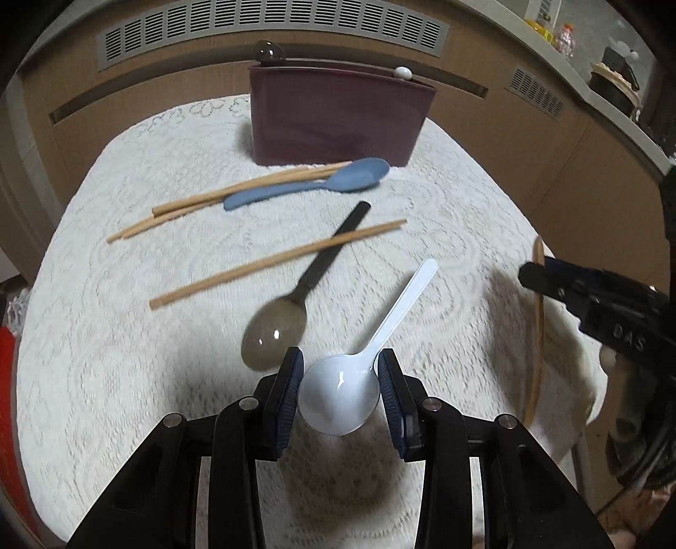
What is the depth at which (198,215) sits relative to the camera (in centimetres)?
19.2

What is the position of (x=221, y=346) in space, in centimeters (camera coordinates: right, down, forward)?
(-6.9, 3.6, 13.9)

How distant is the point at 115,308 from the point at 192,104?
35.4cm

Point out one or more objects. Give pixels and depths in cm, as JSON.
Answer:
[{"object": "white plastic spoon", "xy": [338, 395], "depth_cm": 11.5}, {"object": "purple utensil holder", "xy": [338, 118], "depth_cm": 21.3}, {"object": "black-handled metal spoon", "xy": [277, 327], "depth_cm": 15.1}, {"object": "blue spoon", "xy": [334, 184], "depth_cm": 23.0}]

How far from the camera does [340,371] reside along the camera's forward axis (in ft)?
0.397

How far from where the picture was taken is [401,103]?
207mm

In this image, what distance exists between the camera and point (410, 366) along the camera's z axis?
15.0 cm

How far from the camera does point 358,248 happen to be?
19.7 cm

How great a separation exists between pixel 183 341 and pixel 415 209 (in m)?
0.224

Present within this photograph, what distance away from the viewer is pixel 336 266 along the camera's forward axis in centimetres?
18.4

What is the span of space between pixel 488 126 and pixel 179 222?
0.661 metres

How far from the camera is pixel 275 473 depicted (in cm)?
10.5

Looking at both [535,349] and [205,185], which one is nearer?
[535,349]

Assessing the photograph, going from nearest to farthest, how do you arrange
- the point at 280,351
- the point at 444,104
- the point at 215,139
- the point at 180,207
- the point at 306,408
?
the point at 306,408
the point at 280,351
the point at 180,207
the point at 215,139
the point at 444,104

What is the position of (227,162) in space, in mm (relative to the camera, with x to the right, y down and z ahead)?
(-118, -130, 237)

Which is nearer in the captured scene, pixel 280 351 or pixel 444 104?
pixel 280 351

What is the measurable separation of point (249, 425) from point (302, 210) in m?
0.177

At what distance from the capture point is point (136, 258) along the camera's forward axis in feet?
0.523
